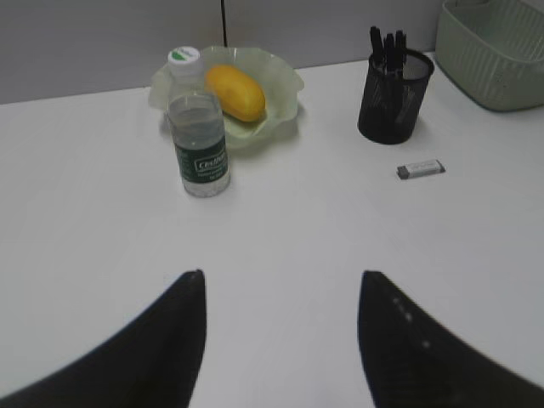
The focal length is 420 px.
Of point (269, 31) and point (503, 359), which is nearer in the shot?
point (503, 359)

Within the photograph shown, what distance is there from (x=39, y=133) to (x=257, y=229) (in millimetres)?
353

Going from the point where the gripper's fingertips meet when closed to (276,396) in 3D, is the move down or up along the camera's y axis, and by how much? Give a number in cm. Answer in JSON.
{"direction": "down", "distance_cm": 14.2}

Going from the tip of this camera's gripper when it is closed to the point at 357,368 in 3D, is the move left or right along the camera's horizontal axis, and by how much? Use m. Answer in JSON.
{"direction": "right", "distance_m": 0.072}

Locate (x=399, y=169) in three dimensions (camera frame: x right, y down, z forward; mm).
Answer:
(162, -24, 532)

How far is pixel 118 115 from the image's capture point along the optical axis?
0.621 metres

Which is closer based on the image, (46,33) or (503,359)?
(503,359)

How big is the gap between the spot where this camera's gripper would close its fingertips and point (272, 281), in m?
0.313

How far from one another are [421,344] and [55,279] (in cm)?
43.1

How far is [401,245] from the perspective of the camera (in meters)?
0.460

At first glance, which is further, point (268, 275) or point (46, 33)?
point (46, 33)

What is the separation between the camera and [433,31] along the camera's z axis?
72.3cm

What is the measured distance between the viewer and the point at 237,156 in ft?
1.835

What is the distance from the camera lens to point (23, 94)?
635 mm

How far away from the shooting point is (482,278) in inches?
17.02

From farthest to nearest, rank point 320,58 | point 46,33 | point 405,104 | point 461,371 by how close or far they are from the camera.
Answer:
point 320,58
point 46,33
point 405,104
point 461,371

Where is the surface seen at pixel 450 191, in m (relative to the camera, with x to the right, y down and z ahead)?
(0.219, 0.004, 0.517)

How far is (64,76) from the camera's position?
63.0 cm

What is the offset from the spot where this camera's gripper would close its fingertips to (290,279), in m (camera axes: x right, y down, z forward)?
(0.016, 0.061, 0.308)

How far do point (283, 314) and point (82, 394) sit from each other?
352 millimetres

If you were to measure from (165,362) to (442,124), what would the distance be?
606mm

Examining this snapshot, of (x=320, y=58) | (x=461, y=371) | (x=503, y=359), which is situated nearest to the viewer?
(x=461, y=371)

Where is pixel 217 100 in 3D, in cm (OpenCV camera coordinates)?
(-5.9, -9.5, 45.0)

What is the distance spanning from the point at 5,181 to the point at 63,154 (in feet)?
0.244

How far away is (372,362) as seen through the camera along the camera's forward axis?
0.345ft

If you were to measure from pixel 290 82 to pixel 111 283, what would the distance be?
35.9 centimetres

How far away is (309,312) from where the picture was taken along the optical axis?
404mm
